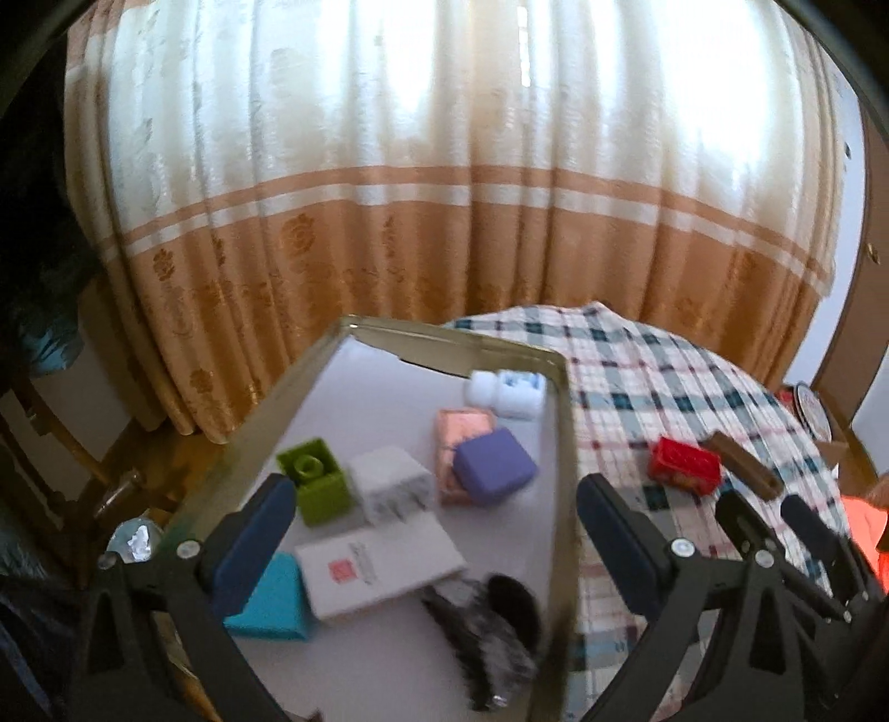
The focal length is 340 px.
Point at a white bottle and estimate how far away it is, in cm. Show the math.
Pixel: (514, 394)
Edges: (466, 389), (545, 397)
Span in pixels = sqrt((545 - 466)**2 + (397 - 389)**2) = 79 px
Real span ~ 6.0 cm
Distance = focal length * real span / span in pixels = 340 * 6.0 / 79 = 25.8 cm
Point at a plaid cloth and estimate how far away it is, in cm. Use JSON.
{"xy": [643, 384], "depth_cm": 30.4}
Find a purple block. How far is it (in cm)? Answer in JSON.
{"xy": [492, 465], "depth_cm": 18.6}
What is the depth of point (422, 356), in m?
0.304
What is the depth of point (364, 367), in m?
0.290
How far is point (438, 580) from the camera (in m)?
0.142
